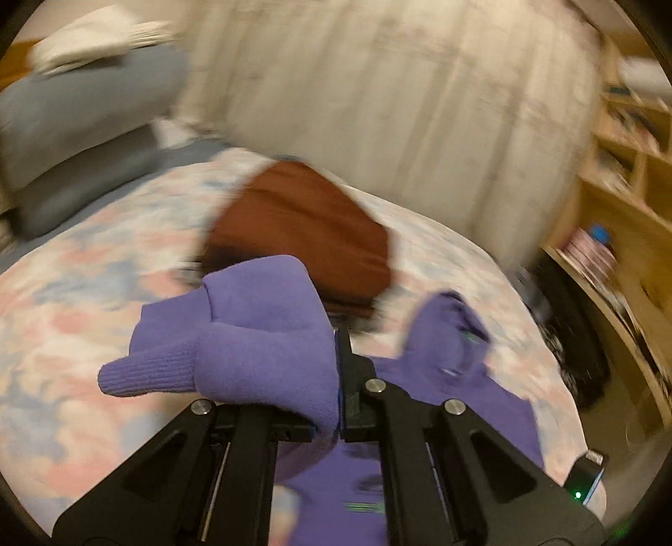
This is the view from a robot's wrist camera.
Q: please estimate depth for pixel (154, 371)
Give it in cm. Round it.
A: 7cm
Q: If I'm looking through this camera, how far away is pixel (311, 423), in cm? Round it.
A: 7cm
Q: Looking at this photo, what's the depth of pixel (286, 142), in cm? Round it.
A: 129cm
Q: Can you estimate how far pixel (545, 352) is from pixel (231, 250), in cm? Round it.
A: 97cm
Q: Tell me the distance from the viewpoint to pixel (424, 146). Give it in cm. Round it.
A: 121cm
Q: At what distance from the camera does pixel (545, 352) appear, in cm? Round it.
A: 63cm
